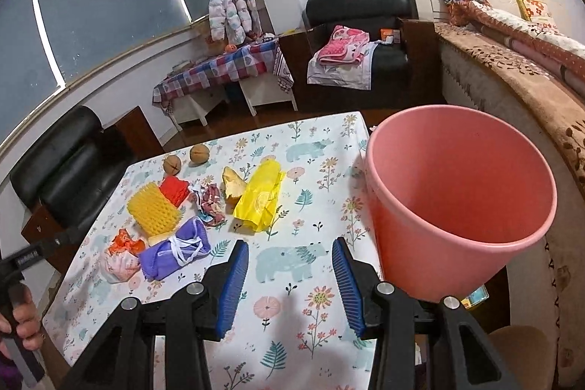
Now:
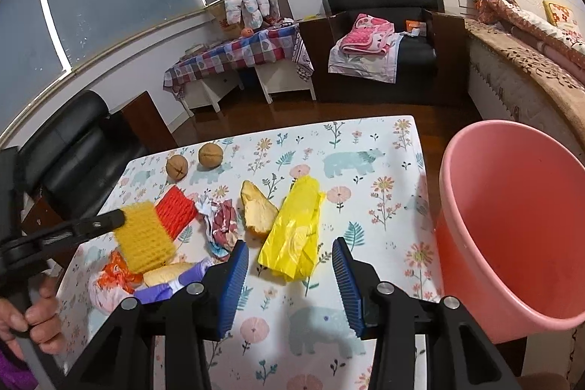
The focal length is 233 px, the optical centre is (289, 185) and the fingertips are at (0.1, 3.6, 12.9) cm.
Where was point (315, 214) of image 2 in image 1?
[276, 186]
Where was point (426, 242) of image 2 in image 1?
[357, 196]
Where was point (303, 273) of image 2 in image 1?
[266, 224]
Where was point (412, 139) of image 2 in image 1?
[356, 129]
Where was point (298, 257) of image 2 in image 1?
[262, 211]
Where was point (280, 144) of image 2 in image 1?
[254, 141]
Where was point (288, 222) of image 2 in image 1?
[254, 189]
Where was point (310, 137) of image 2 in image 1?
[277, 134]
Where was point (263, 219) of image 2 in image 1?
[239, 192]
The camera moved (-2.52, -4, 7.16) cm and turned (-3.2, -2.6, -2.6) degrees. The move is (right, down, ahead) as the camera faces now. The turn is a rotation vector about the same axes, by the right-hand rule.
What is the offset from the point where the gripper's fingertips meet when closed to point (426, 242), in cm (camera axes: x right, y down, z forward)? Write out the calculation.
In image 1: (357, 196)
Lens distortion: too large to triangulate
Depth by eye ≈ 14.8 cm
Right of the camera ≈ 10.2 cm
Down from the camera ≈ 4.3 cm
From the fingertips = (right, down, depth) − fingertips = (10.2, 4.3, 14.8) − (0.1, 3.6, 12.9) = (10.1, 0.7, 1.9) cm
Between the fingers? no
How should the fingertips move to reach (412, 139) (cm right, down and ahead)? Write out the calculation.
In image 1: (356, 129)
Lens distortion: too large to triangulate
Depth by eye ≈ 23.2 cm
Right of the camera ≈ 13.8 cm
Down from the camera ≈ -5.1 cm
From the fingertips = (right, down, depth) − fingertips = (13.8, -5.1, 23.2) − (0.1, 3.6, 12.9) = (13.7, -8.7, 10.3) cm
Between the fingers? no
